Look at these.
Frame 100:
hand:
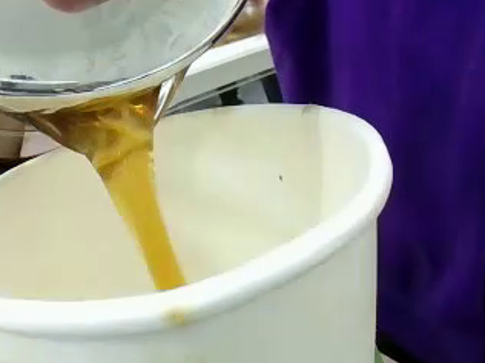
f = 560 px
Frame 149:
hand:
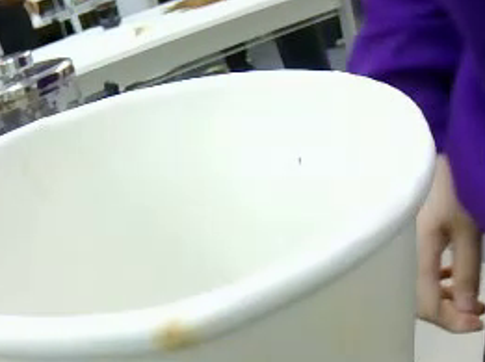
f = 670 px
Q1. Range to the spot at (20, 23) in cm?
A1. That's 425.1 centimeters.

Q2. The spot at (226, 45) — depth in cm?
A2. Approximately 165.0 centimeters.

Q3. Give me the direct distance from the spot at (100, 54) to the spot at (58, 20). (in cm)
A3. Approximately 328.8 centimeters.

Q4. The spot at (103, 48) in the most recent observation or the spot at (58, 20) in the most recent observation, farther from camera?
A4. Looks like the spot at (58, 20) in the most recent observation.

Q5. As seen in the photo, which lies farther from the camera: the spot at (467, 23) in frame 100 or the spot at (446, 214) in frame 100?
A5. The spot at (446, 214) in frame 100 is farther.

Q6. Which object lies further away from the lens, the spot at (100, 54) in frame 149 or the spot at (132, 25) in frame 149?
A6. The spot at (132, 25) in frame 149 is more distant.

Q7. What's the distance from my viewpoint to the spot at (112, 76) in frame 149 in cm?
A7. That's 151.9 centimeters.

